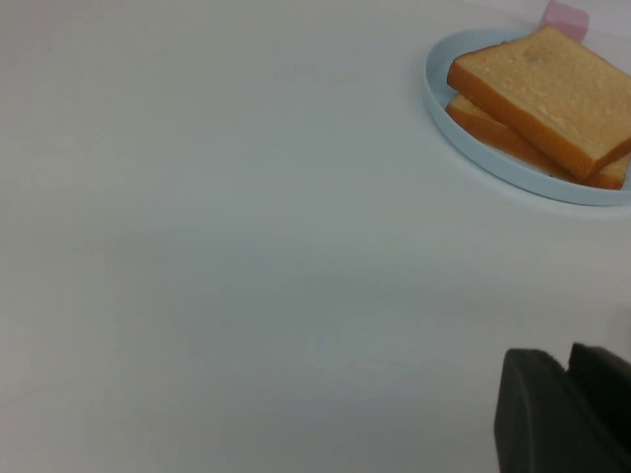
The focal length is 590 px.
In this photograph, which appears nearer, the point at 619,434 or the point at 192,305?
the point at 619,434

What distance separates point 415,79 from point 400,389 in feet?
0.861

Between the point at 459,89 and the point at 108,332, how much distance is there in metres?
0.266

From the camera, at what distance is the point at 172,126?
1.136 ft

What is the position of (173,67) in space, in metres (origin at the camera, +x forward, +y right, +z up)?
(0.388, -0.092, 0.109)

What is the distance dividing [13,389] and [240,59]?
0.267m

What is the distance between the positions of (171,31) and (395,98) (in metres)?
0.163

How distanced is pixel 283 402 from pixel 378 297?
0.074 metres

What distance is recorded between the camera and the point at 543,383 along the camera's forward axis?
9.9 cm

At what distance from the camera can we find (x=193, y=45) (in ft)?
1.352

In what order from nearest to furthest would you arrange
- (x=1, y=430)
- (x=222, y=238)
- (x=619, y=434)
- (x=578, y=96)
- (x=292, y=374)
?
(x=619, y=434), (x=1, y=430), (x=292, y=374), (x=222, y=238), (x=578, y=96)

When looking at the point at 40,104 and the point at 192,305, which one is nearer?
the point at 192,305

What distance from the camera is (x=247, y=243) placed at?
294 millimetres

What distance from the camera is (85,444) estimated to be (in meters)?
0.213

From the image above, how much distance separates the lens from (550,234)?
0.341m

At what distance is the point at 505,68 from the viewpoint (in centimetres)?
38.5

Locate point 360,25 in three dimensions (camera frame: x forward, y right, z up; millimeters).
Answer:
(479, 36, 169)

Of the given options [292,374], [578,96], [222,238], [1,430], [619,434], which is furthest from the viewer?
[578,96]

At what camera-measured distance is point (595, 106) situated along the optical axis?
373 millimetres

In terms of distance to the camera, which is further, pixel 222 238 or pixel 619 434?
pixel 222 238

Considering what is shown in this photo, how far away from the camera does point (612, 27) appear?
53.4 centimetres

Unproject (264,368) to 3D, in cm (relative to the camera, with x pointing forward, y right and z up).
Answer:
(24.7, -2.1, -5.5)

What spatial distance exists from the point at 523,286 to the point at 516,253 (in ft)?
0.079
